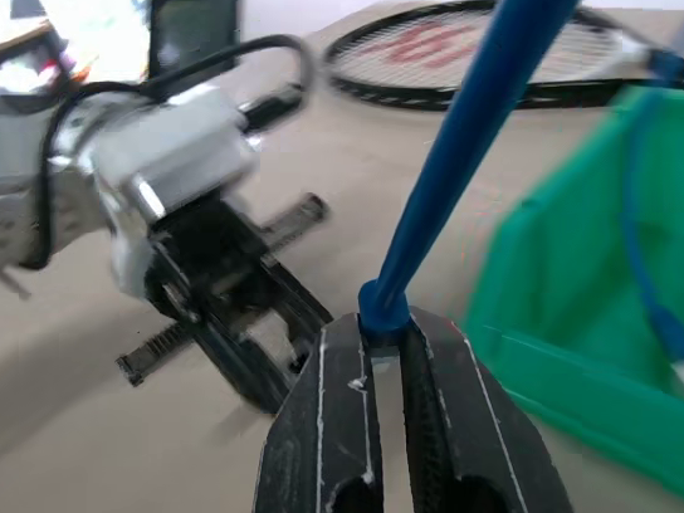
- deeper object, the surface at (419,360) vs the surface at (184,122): the surface at (184,122)
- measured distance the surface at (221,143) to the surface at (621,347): 18.6 cm
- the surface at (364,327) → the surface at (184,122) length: 13.5 cm
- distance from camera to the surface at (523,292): 18.8 cm
